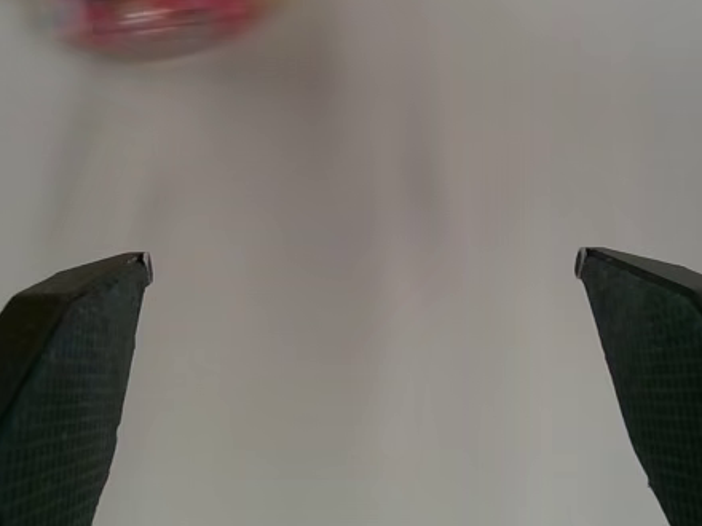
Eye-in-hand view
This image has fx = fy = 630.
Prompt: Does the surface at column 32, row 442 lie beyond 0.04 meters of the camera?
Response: yes

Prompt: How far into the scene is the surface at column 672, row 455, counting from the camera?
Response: 0.079 meters

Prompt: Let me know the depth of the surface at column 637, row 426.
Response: 0.088 meters

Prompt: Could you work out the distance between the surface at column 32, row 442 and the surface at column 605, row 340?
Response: 0.079 meters

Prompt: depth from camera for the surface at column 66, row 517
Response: 0.072 meters

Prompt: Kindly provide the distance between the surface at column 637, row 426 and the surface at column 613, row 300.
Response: 0.018 meters

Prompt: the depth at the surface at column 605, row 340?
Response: 0.098 meters

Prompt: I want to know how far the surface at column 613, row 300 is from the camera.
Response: 0.094 meters

